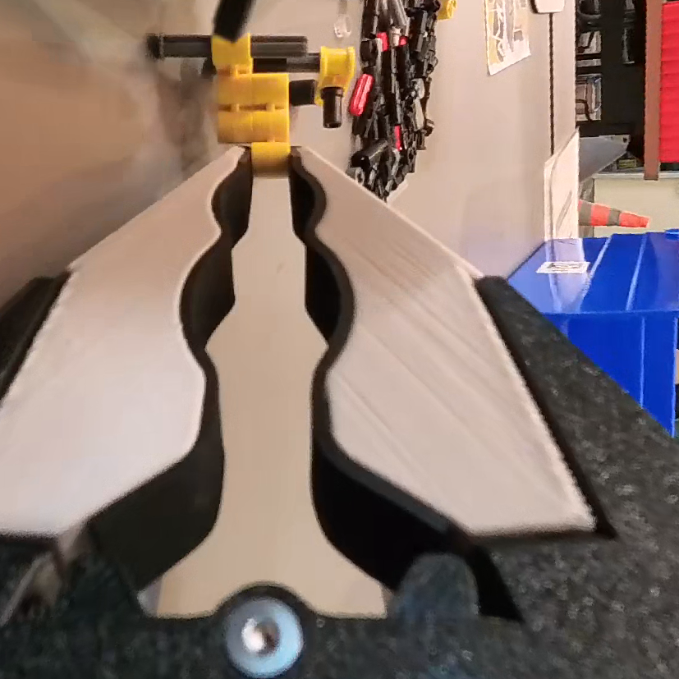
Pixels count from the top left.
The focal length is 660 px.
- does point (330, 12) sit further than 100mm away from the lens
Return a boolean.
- true
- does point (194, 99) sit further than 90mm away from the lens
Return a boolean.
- true
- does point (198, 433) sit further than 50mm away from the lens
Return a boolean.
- true
